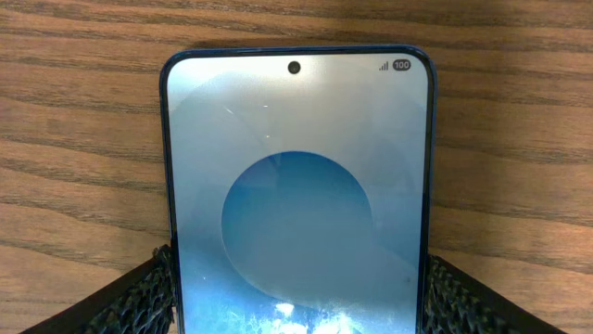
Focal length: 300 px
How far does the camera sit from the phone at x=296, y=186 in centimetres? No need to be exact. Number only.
9
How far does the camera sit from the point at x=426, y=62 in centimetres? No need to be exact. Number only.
8
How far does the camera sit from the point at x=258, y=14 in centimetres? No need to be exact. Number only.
9
